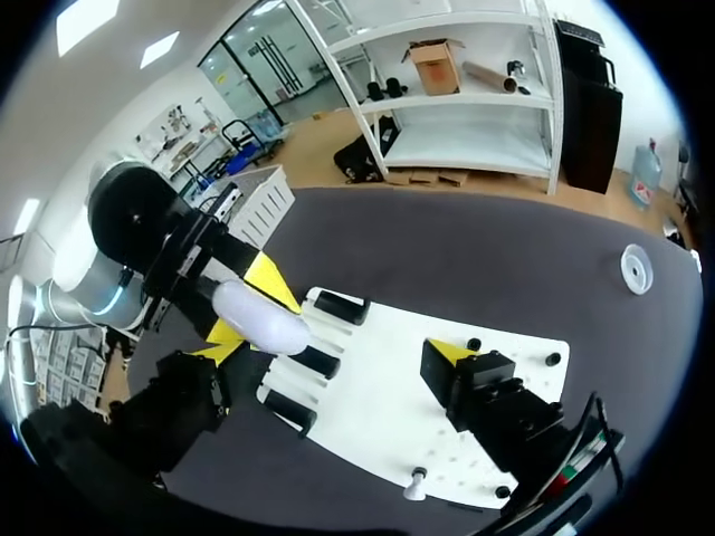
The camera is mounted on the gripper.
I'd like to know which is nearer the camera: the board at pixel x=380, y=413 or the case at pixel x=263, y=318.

the case

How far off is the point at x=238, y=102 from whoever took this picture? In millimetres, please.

3250 millimetres

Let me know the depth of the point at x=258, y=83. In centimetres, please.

290.7 centimetres

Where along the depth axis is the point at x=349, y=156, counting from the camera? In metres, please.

1.666 metres

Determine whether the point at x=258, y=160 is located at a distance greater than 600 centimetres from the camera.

no

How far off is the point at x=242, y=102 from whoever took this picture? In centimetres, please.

323.0 centimetres

